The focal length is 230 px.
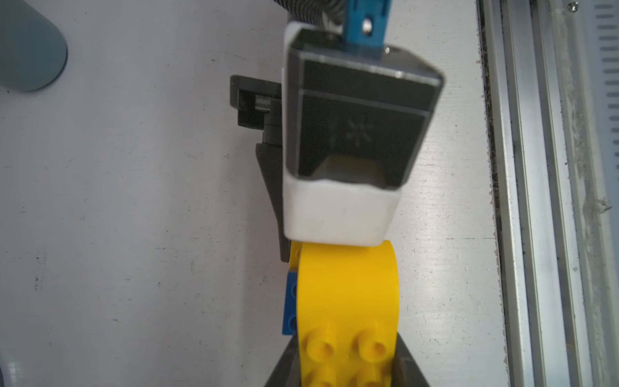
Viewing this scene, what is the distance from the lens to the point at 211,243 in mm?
216

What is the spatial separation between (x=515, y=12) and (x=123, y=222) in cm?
42.3

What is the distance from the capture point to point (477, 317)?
18.1 cm

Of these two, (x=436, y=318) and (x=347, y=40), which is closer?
(x=347, y=40)

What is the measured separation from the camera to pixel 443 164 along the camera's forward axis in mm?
203

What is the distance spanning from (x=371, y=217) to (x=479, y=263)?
0.618ft

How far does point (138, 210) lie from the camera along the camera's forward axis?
0.23 m

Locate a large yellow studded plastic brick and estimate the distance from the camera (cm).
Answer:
[347, 298], 7.1 cm

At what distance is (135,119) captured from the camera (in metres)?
0.24

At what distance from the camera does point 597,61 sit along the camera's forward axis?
0.20m

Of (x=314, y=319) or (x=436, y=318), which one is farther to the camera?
(x=436, y=318)

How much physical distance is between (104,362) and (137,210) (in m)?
0.12

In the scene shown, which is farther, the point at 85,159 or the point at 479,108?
the point at 85,159

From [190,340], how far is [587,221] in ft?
1.19

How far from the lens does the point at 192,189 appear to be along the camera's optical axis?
8.87 inches

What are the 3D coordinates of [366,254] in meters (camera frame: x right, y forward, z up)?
(0.020, 0.077, -0.020)

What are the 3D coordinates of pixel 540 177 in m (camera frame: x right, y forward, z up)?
(0.212, 0.193, 0.014)

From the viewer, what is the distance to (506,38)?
0.722ft
